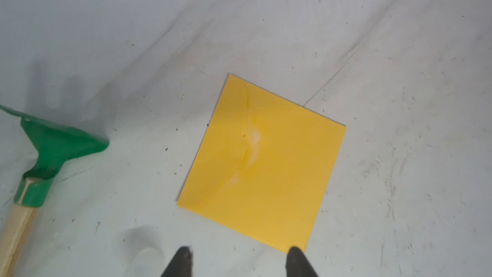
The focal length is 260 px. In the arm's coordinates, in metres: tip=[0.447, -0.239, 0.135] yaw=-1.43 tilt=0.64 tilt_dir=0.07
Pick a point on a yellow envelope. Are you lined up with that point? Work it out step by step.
Yellow envelope: pixel (261, 160)
Where the gripper would land if lowered vertically: (234, 207)
Error right in the image ≈ 0.022 m
Error up in the image ≈ 0.035 m
Image right, in the arm's axes = (cos(yaw), sin(yaw)) = (cos(-1.43), sin(-1.43)) = (0.140, -0.990)
Image up, in the arm's axes = (-sin(yaw), cos(yaw)) = (0.990, 0.140)
Move = error right × image right + error up × image up = 0.022 × (0.140, -0.990) + 0.035 × (0.990, 0.140) = (0.038, -0.017) m
Target = tip + move = (0.447, -0.239) + (0.038, -0.017) = (0.485, -0.256) m
Length of the move = √(0.038² + (-0.017)²) = 0.042 m
Lined up (within 0.02 m)? 0.042 ≥ 0.02, so no
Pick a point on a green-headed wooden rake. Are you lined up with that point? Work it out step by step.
Green-headed wooden rake: pixel (40, 167)
Where the gripper would land if lowered vertically: (234, 207)
Error right in the image ≈ -0.151 m
Error up in the image ≈ 0.032 m
Image right, in the arm's axes = (cos(yaw), sin(yaw)) = (cos(-1.43), sin(-1.43)) = (0.140, -0.990)
Image up, in the arm's axes = (-sin(yaw), cos(yaw)) = (0.990, 0.140)
Move = error right × image right + error up × image up = -0.151 × (0.140, -0.990) + 0.032 × (0.990, 0.140) = (0.011, 0.154) m
Target = tip + move = (0.447, -0.239) + (0.011, 0.154) = (0.458, -0.085) m
Length of the move = √(0.011² + 0.154²) = 0.154 m
Lined up (within 0.02 m)? 0.154 ≥ 0.02, so no
